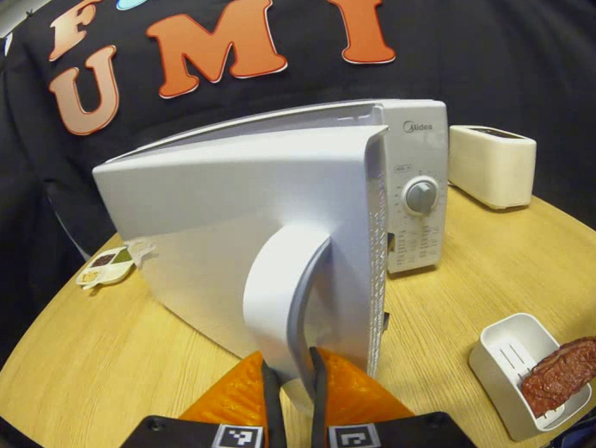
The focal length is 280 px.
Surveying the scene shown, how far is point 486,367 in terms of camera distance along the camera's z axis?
0.558 feet

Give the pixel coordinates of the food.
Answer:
(578, 364)

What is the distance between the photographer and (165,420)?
6.2 centimetres

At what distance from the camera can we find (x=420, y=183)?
11.20 inches

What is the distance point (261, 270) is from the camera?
0.320 feet

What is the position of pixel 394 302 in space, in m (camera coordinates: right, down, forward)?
(0.120, 0.110, 0.313)

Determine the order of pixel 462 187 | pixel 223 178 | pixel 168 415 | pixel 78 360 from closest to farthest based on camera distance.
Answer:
pixel 223 178, pixel 168 415, pixel 78 360, pixel 462 187

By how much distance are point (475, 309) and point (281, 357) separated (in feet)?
0.92

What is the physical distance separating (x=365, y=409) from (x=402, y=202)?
260 mm

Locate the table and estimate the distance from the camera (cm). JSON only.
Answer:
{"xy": [109, 355], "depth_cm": 29.0}

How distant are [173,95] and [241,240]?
73.7 cm

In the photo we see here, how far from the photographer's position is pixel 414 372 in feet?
0.71

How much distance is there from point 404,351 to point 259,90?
740 mm

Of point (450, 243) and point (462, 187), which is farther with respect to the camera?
point (462, 187)

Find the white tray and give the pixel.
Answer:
(500, 353)

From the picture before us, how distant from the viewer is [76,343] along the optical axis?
0.31 metres

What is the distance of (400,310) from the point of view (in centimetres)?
29.8

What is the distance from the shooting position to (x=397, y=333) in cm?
26.8

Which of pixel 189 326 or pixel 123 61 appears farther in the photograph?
pixel 123 61

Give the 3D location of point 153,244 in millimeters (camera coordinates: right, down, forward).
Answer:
(-136, 21, 232)
